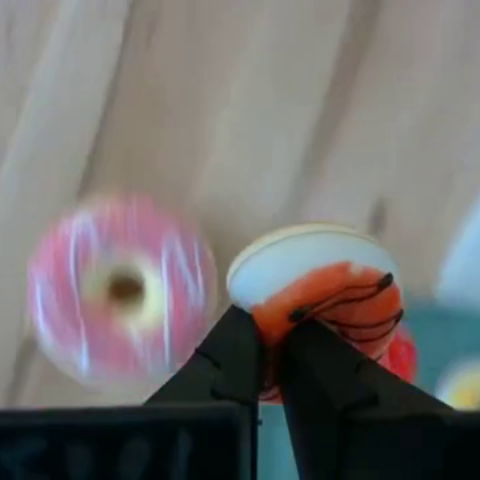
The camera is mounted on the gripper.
Is the pink-frosted donut near 115,335 nearer the camera than the small donut near 314,272, or is it the reverse? Reply in plain English.

Of the pink-frosted donut near 115,335 and the small donut near 314,272, the camera is closer to the small donut.

Is the pink-frosted donut near 115,335's width bigger than 4.9 cm?

yes

